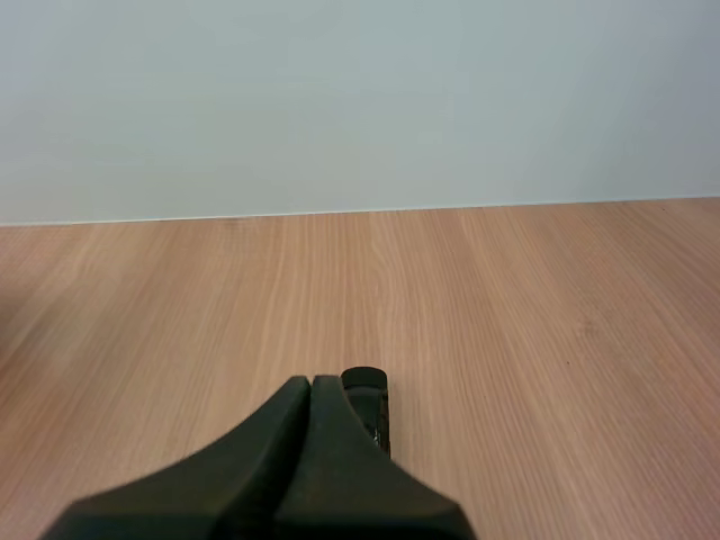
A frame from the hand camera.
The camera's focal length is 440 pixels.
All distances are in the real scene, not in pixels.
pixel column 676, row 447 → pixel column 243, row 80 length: 37.2 cm
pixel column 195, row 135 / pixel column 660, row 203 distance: 43.7 cm
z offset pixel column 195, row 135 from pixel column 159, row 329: 6.6 cm
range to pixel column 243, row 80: 34.1 cm
